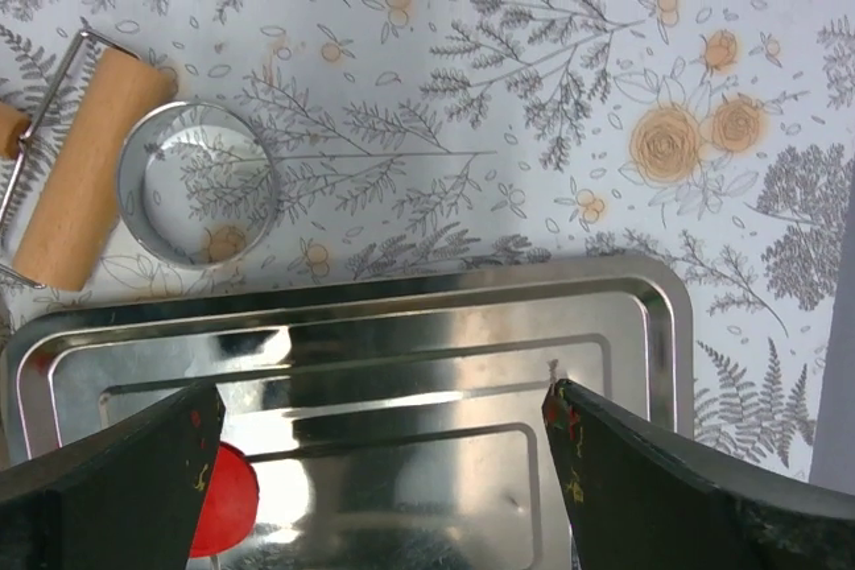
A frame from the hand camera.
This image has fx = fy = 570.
To get to the steel tray at (414, 331), what vertical direction in the photo does the crimson disc at (231, 490) need to move in?
a) up
b) down
Answer: a
To keep away from the wooden hand roller at (77, 173), should the gripper head left or head right?
a) left
b) right
Answer: b
What horizontal direction, left or right, takes the wooden hand roller at (77, 173) to the crimson disc at (231, 490) in this picture?
a) right
b) left
Answer: a
When the steel tray at (414, 331) is moved to the wooden hand roller at (77, 173), does it go right or left in the photo?
a) left
b) right
Answer: a
Is the gripper's fingertip position past the steel tray at (414, 331) after moving 22 cm forward?
a) No
b) Yes
Answer: b
